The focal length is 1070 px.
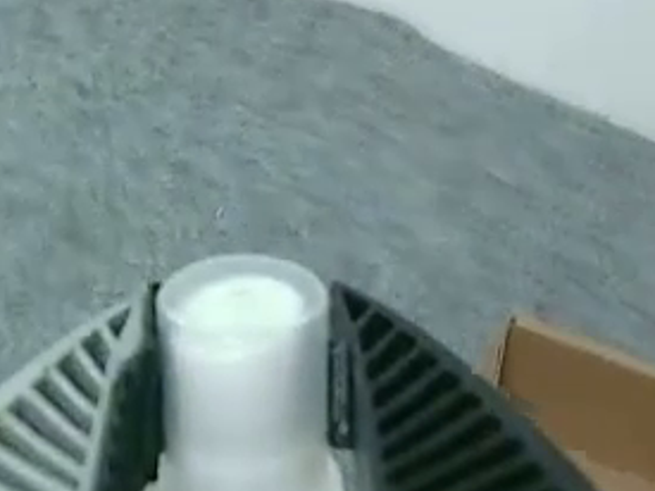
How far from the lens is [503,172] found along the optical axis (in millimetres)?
533

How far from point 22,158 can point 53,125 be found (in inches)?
0.98

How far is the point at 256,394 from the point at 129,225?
0.326m

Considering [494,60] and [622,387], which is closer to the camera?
[622,387]

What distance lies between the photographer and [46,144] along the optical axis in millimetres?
460

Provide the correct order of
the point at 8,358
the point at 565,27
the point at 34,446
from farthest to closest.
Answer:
the point at 565,27 → the point at 8,358 → the point at 34,446

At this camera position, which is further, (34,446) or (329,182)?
(329,182)

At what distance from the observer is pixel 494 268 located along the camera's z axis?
489mm

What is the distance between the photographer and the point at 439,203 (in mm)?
506

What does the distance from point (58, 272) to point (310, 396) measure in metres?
0.305

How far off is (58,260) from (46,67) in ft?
0.377

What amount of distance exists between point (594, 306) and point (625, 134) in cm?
12.6

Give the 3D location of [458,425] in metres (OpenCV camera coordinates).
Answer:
(0.013, 0.018, 0.109)

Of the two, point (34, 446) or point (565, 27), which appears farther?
point (565, 27)

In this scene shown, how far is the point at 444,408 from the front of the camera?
11.1cm

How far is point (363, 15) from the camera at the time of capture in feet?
1.934

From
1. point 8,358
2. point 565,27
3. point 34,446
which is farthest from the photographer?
point 565,27

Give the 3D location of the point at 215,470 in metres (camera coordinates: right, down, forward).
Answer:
(-0.014, 0.027, 0.132)

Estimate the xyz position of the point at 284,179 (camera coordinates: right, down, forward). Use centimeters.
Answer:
(-2.0, -3.0, 48.8)

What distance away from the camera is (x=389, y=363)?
4.77 inches

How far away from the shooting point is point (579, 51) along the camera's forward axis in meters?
0.588

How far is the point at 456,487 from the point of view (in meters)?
0.102
